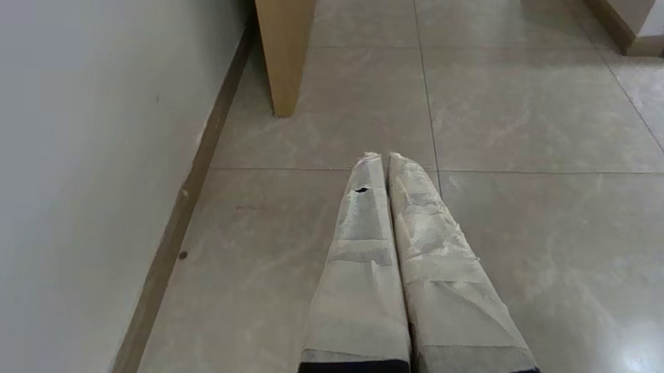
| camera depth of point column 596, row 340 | 32.3 in. |
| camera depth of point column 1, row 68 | 20.8 in. |
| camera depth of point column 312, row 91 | 55.5 in. |
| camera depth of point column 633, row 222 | 39.6 in. |
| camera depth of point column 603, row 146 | 46.6 in. |
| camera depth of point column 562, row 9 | 68.4 in. |
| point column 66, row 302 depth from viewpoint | 25.6 in. |
